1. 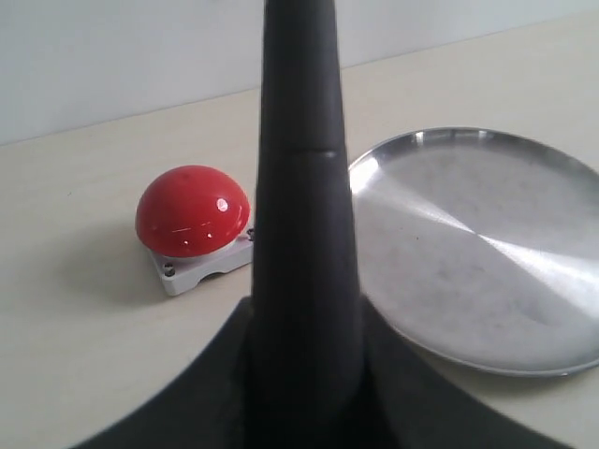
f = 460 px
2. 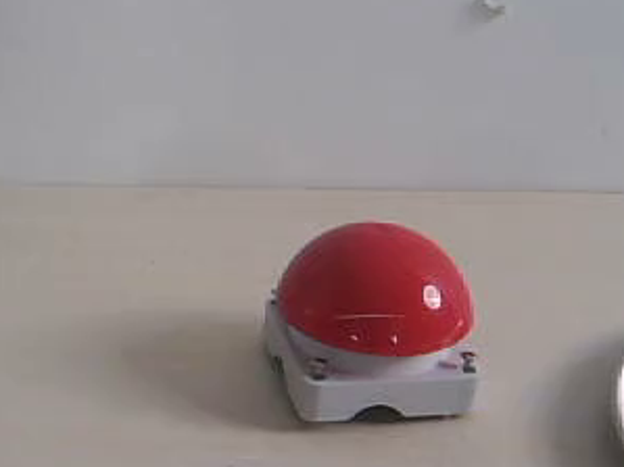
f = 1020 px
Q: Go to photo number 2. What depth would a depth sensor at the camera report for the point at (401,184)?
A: The point at (401,184) sits about 28.4 inches away.
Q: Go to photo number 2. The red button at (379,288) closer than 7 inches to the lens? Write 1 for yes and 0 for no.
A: 0
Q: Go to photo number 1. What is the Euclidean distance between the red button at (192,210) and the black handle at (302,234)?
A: Best guess: 11.2 inches.
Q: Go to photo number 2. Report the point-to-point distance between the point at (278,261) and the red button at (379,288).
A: They're about 6.3 inches apart.
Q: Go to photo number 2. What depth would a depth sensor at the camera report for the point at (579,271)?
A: Estimated at 24.4 inches.
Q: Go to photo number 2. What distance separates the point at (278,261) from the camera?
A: Looks like 24.1 inches.
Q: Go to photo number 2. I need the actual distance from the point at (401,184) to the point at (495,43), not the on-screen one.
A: approx 4.4 inches
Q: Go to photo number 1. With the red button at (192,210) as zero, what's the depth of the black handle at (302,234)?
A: Close to -10.8 inches.
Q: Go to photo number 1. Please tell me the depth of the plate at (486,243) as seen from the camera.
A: Somewhere near 15.6 inches.
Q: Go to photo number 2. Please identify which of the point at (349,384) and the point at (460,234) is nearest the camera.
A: Pretty sure it's the point at (349,384).
